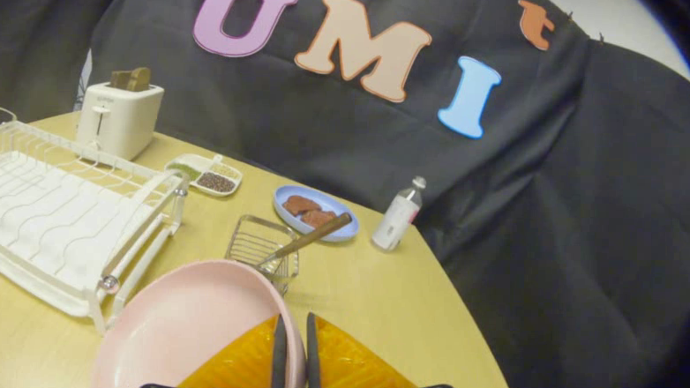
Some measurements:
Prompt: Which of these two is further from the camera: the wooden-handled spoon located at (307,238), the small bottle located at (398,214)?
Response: small bottle

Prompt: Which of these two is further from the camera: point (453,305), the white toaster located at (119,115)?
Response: point (453,305)

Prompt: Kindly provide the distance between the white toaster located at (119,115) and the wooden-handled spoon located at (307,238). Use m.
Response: 0.431

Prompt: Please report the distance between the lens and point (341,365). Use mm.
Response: 89

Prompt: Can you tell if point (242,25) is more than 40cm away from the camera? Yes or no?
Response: Yes

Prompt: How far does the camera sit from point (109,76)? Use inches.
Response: 26.7

